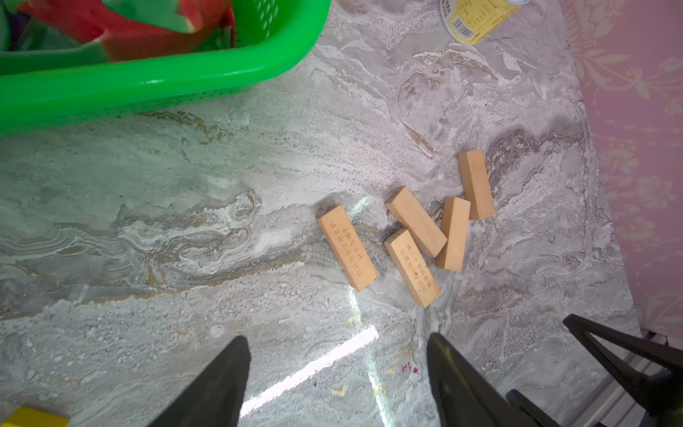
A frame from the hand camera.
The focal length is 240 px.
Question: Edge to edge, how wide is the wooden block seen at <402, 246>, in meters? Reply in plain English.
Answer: For the wooden block seen at <402, 246>, the width is 0.028 m.

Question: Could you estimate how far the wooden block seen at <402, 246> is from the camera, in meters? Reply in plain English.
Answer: The estimated depth of the wooden block seen at <402, 246> from the camera is 0.241 m.

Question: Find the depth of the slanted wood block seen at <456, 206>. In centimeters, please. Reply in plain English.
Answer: The camera is separated from the slanted wood block seen at <456, 206> by 26.4 cm.

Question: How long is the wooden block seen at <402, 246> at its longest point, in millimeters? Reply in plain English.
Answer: The estimated length of the wooden block seen at <402, 246> is 79 mm.

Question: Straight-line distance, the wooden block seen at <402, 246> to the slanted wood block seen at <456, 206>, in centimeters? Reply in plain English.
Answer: As the crow flies, the wooden block seen at <402, 246> to the slanted wood block seen at <456, 206> is 8.0 cm.

